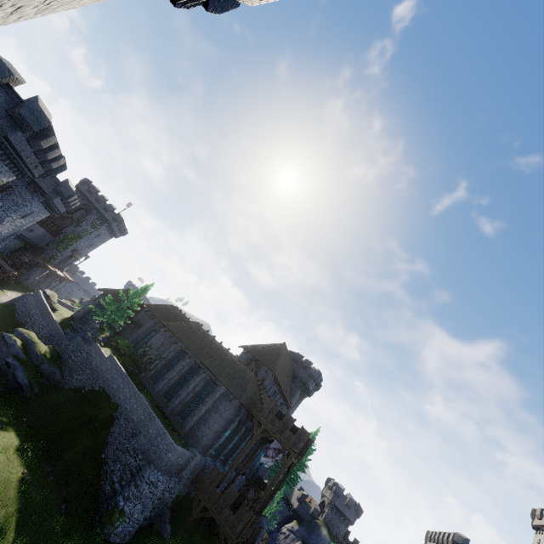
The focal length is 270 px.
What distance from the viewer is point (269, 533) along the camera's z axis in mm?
53094

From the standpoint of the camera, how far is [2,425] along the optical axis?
66.3 ft

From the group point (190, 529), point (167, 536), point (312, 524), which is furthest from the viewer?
point (312, 524)

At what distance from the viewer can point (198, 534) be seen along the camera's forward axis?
25.0 metres

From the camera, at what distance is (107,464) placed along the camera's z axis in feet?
71.5

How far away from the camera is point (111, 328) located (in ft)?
134

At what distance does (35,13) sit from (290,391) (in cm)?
5188

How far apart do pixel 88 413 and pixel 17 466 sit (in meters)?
6.53

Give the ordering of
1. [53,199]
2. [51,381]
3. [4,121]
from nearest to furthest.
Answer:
1. [4,121]
2. [51,381]
3. [53,199]

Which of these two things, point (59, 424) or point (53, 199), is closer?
point (59, 424)

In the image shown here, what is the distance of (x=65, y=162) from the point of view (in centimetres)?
2705

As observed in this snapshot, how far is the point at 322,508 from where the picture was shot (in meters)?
57.7

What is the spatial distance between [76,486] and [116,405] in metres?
6.65

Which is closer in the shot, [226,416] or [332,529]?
[226,416]

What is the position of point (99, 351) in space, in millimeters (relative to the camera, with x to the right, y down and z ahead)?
(-19093, 8816, 30172)

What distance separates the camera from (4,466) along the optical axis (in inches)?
691

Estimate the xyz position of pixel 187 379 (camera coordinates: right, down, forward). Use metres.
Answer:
(-9.61, 12.22, 30.91)

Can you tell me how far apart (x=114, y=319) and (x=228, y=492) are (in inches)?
946

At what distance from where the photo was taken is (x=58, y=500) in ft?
59.3

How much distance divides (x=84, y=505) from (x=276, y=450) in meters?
16.6

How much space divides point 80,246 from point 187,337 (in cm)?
4366

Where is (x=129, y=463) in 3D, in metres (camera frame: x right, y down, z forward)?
(-11.29, 15.19, 21.56)

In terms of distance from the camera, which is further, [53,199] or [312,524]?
[312,524]
